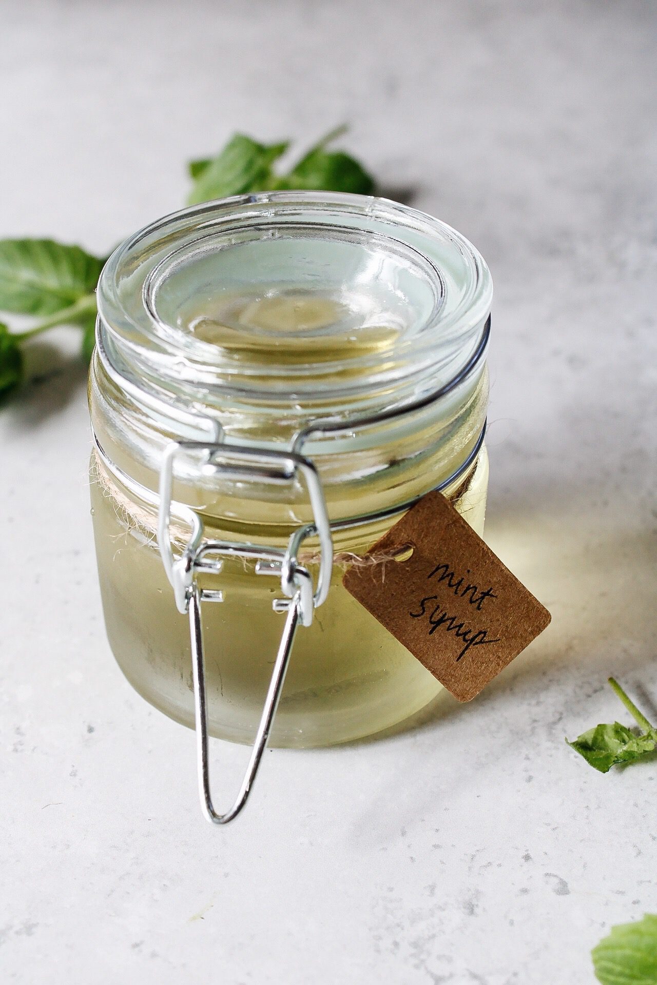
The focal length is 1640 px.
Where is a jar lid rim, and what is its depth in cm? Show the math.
Pixel: (308, 374)
Edge pixels: (98, 303), (491, 295)
Size in the image = √((491 - 98)² + (303 - 295)²) = 393 px
Real size ≈ 7.9 cm
Depth = focal length · real size / size in the image = 1640 · 7.9 / 393 = 33.0 cm
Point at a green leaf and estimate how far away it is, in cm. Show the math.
Pixel: (235, 170)
Edge pixels: (187, 199), (288, 145)
Size in the image = √((288 - 187)² + (199 - 145)²) = 115 px
Real size ≈ 3.5 cm
Depth = focal length · real size / size in the image = 1640 · 3.5 / 115 = 49.9 cm
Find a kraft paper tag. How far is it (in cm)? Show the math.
Pixel: (447, 597)
Edge pixels: (388, 532), (506, 664)
Size in the image = √((506 - 388)² + (664 - 532)²) = 177 px
Real size ≈ 3.6 cm
Depth = focal length · real size / size in the image = 1640 · 3.6 / 177 = 33.4 cm
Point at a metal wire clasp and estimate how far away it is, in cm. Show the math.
Pixel: (267, 565)
Edge pixels: (231, 819), (243, 446)
Size in the image = √((243 - 231)² + (819 - 446)²) = 373 px
Real size ≈ 7.2 cm
Depth = focal length · real size / size in the image = 1640 · 7.2 / 373 = 31.7 cm
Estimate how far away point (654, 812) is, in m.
0.34
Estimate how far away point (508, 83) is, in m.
0.70
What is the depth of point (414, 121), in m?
0.67
